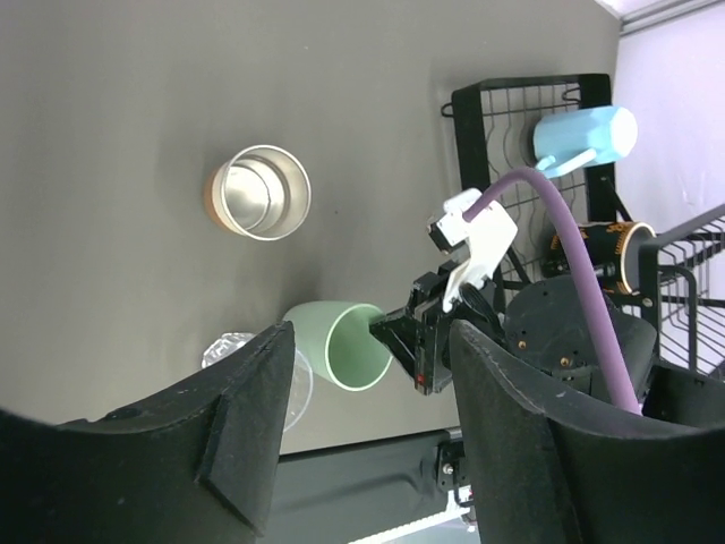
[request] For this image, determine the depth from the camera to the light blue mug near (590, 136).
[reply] 571mm.
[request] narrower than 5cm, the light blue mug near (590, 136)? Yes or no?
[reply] No.
